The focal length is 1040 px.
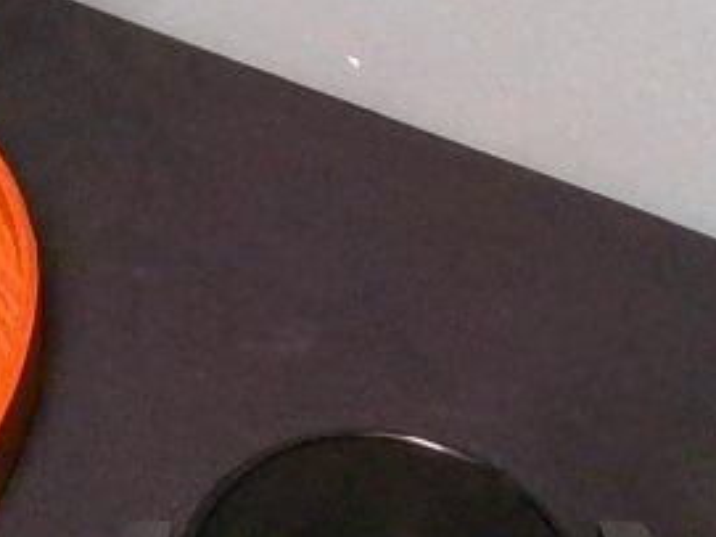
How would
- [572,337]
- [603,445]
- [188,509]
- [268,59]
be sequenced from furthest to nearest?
[268,59]
[572,337]
[603,445]
[188,509]

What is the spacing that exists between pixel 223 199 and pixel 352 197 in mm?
46

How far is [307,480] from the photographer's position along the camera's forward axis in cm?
18.9

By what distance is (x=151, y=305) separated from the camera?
30.6cm

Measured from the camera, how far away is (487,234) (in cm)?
35.9

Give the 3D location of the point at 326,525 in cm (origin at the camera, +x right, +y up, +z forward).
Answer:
(-0.6, -4.7, 19.4)

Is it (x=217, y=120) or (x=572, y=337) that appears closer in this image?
(x=572, y=337)

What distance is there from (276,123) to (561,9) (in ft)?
0.380

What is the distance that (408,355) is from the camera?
0.989 ft

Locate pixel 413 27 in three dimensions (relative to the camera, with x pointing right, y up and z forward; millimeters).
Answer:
(21, 93, 400)

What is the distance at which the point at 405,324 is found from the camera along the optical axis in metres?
0.314

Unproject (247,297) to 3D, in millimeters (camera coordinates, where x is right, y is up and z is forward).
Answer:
(-33, -9, 314)

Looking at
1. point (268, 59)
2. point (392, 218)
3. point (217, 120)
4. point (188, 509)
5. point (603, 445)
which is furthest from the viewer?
point (268, 59)

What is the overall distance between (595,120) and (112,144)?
0.177m

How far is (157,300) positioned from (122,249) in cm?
2.8

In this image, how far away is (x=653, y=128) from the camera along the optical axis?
0.374m

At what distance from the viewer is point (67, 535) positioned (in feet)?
0.777

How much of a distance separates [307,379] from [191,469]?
0.151ft

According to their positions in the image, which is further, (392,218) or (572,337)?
(392,218)

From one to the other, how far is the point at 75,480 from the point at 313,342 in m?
0.081

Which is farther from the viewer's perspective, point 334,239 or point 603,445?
point 334,239

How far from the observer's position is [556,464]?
10.81 inches

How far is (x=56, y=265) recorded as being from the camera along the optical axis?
31.6cm
